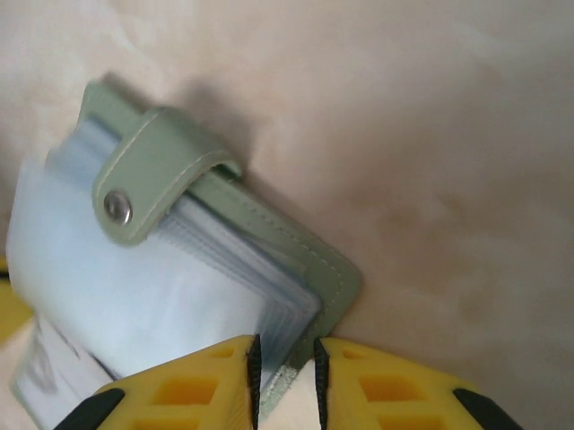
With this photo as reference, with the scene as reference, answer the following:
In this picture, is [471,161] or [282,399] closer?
[471,161]

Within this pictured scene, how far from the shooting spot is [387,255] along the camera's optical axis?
80 mm

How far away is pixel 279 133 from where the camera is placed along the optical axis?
0.290 feet

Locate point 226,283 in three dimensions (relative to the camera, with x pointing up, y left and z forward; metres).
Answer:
(-0.017, 0.016, 0.095)

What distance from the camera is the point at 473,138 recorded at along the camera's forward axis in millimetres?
69

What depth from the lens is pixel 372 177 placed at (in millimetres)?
79

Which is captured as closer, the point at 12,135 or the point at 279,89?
the point at 279,89

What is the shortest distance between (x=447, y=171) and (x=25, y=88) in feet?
0.510

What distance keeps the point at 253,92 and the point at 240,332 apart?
6.4 centimetres

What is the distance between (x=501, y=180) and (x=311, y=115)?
0.043 m

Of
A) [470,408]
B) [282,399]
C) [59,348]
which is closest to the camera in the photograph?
[470,408]

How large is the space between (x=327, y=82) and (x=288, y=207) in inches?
1.23

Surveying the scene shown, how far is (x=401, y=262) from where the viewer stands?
79 millimetres

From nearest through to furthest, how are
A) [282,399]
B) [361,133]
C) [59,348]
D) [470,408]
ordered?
[470,408], [361,133], [282,399], [59,348]

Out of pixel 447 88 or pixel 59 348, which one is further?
pixel 59 348

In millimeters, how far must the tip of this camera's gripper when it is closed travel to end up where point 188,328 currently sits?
31

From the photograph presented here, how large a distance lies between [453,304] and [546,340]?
1.8cm

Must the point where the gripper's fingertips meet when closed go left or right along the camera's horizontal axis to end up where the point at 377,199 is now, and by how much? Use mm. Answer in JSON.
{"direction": "right", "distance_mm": 20}

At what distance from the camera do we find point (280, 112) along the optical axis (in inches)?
3.43

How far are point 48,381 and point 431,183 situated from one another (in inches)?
6.80

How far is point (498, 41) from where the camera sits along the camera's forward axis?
0.064 meters

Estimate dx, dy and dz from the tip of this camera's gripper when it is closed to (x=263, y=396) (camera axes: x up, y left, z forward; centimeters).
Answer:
(-1.5, 0.7, 0.7)

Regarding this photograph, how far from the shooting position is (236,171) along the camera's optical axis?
0.307 feet

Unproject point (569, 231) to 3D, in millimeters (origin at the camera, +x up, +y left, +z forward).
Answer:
(-2, -52, 64)

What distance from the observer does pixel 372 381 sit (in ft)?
0.231

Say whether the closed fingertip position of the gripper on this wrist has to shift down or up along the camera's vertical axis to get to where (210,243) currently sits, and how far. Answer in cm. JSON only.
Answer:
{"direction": "up", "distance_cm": 2.9}

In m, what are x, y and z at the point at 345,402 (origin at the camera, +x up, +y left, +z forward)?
(-0.032, -0.010, 0.061)
